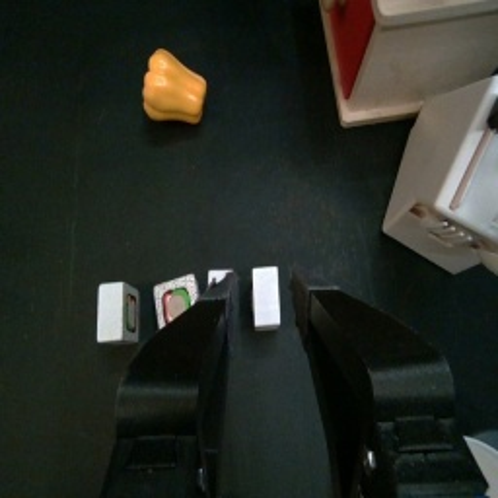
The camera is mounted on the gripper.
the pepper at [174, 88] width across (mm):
58
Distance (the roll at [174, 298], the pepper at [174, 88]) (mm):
153
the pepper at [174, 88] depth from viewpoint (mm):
297
